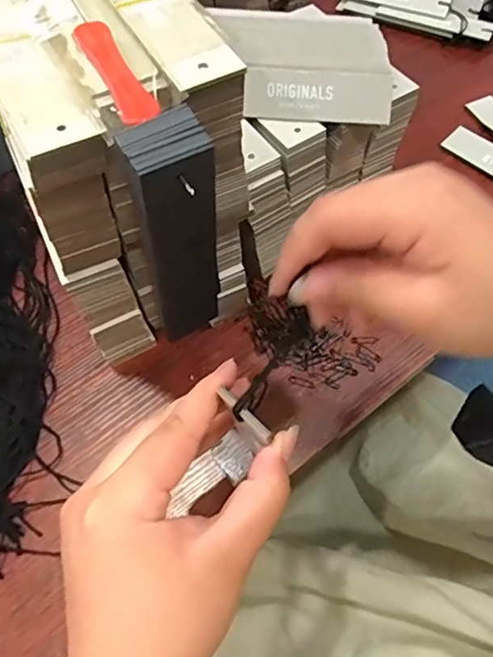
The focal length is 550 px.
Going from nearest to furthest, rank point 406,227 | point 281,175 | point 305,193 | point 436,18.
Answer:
1. point 406,227
2. point 281,175
3. point 305,193
4. point 436,18

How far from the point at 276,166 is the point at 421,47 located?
0.326m

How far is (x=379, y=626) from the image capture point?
41.8 cm

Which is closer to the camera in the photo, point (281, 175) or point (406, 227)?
point (406, 227)

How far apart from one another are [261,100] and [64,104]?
155 millimetres

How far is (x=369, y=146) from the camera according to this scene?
1.294 ft

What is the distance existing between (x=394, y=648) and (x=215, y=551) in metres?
0.246

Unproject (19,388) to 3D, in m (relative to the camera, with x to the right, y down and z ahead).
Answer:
(-0.145, 0.036, 0.391)

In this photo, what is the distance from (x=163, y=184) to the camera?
8.19 inches

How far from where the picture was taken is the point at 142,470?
0.233 meters

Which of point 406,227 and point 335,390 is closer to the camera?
point 406,227

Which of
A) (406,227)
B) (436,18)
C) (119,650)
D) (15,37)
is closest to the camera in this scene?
(406,227)

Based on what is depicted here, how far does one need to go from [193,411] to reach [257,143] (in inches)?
7.27

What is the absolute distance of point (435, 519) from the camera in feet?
1.613

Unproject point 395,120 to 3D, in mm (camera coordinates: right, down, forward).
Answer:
(111, -155, 388)

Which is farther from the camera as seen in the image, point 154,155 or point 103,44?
point 103,44

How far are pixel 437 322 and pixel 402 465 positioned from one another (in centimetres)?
36.9

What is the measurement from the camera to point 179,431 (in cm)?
24.5

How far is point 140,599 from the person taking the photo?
0.719 feet

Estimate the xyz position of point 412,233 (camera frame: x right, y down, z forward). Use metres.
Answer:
(0.061, -0.035, 0.195)

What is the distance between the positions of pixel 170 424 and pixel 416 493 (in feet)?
1.121

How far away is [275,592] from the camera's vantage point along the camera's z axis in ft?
1.559

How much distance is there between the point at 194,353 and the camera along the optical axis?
401 millimetres
